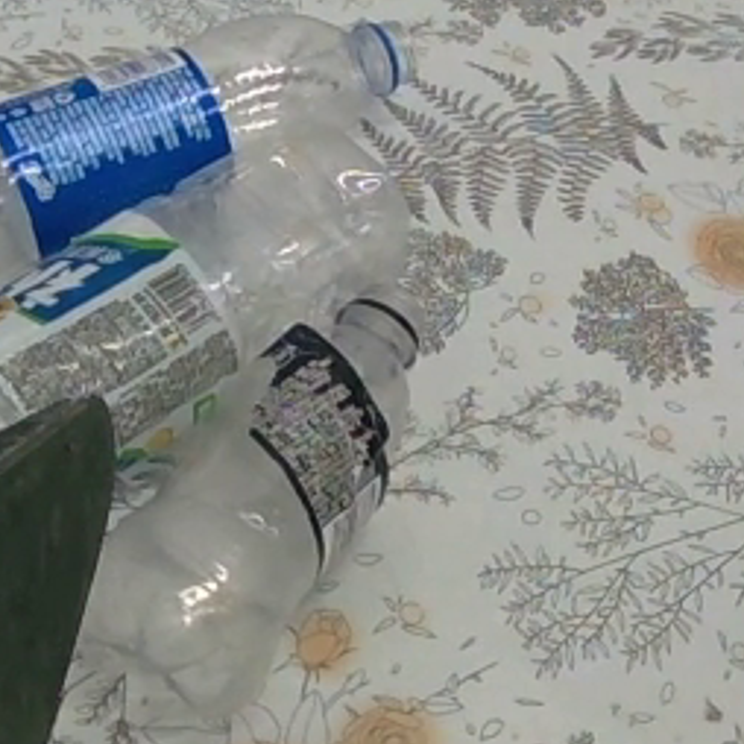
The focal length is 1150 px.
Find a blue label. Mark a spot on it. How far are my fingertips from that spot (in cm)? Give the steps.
Where the fingertips would meet: at (449, 434), depth ≈ 14.9 cm
Blue label: at (95, 144), depth ≈ 39.7 cm
Ahead = object depth − fingertip depth = 39.7 − 14.9 = 24.8 cm
Right of the fingertips ≈ -12.5 cm
Down from the fingertips ≈ -7.0 cm
Straight-line distance = √(ahead² + right² + down²) = √(24.8² + (-12.5)² + (-7.0)²) = 28.6 cm
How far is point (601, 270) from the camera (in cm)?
47.0
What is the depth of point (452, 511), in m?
0.398
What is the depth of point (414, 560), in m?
0.385
